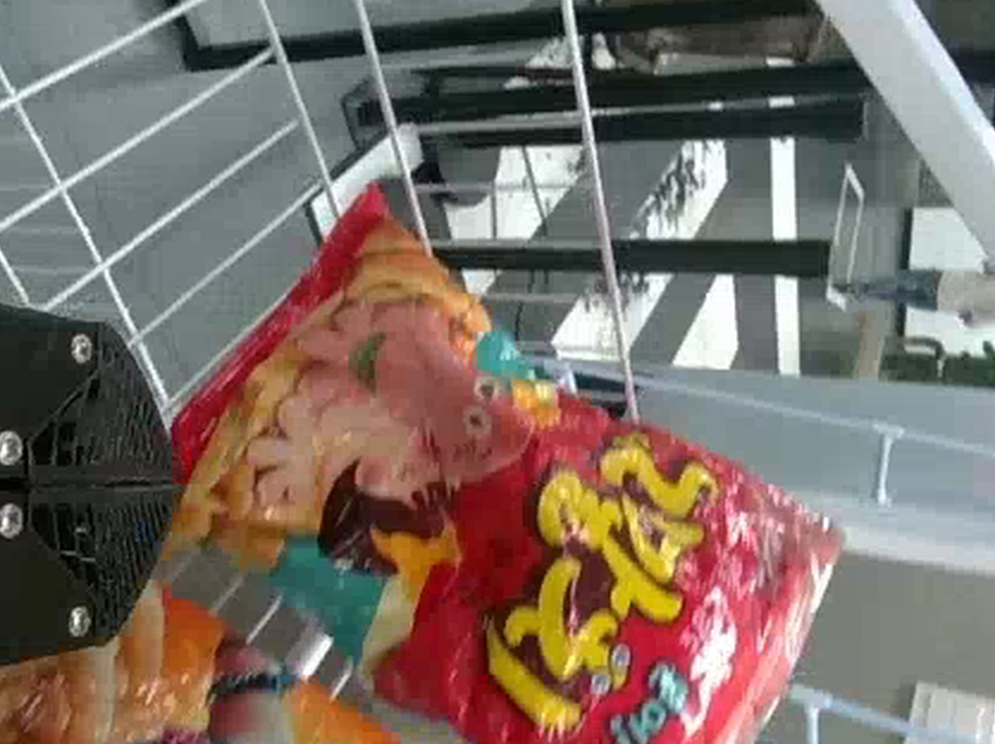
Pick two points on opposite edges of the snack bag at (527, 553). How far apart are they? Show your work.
True size ≈ 21.1 cm
Edges: (256, 330), (753, 739)
Apparent size = √((753 - 256)² + (739 - 330)²) = 644 px
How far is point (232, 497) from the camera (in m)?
0.273
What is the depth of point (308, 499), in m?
0.280
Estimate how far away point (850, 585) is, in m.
1.674
